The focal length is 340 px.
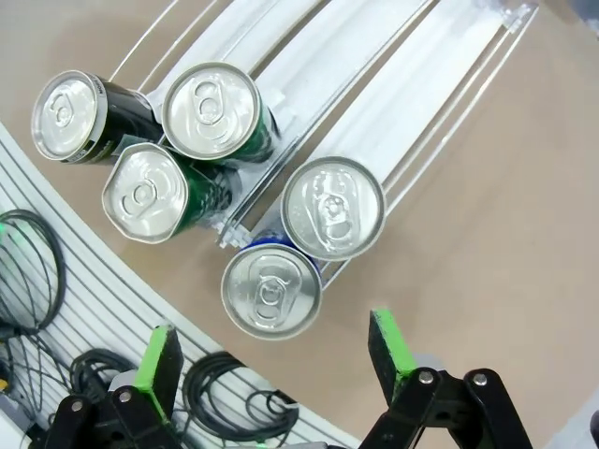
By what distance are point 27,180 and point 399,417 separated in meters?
0.627

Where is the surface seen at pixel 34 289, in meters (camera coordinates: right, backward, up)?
(-0.468, -0.466, -0.102)

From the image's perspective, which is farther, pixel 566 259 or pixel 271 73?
pixel 566 259

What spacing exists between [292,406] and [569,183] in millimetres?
467

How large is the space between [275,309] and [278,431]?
0.414 metres

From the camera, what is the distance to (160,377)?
0.104m

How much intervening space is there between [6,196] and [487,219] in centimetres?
72.8

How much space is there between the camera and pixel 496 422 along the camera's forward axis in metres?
0.070

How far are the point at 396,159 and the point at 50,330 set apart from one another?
0.616m

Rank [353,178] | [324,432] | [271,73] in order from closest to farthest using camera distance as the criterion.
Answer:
[353,178] → [271,73] → [324,432]

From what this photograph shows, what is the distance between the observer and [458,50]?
0.273 meters

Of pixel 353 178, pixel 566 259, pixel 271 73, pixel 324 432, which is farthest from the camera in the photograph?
pixel 324 432

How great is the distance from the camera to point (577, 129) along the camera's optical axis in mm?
285

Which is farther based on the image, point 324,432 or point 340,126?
point 324,432

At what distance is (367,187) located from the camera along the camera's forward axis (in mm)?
162

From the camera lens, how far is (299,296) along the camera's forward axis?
167 millimetres

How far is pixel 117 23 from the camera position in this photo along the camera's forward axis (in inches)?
11.07

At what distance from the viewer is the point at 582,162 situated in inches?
11.42

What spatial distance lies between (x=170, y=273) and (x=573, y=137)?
45.9 centimetres

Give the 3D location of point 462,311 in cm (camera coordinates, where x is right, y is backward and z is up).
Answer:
(16.5, -31.3, -8.1)

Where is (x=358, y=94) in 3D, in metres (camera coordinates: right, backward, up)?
(0.052, -0.282, 0.120)

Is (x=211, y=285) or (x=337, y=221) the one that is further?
(x=211, y=285)

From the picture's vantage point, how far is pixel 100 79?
0.526ft
